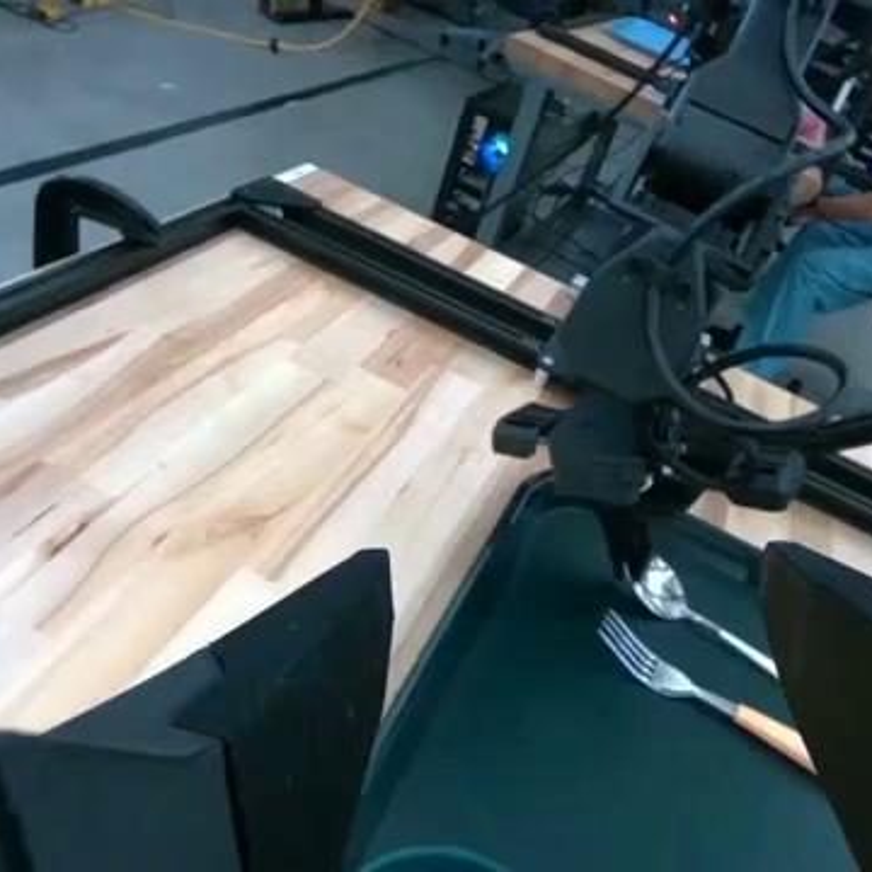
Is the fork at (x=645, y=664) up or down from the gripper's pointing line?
down
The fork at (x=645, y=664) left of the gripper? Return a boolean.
False
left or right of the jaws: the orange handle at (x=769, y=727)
right
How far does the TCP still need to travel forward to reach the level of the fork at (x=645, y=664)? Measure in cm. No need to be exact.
30
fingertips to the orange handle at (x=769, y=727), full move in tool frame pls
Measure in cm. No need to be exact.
right: 14, down: 25, forward: 27
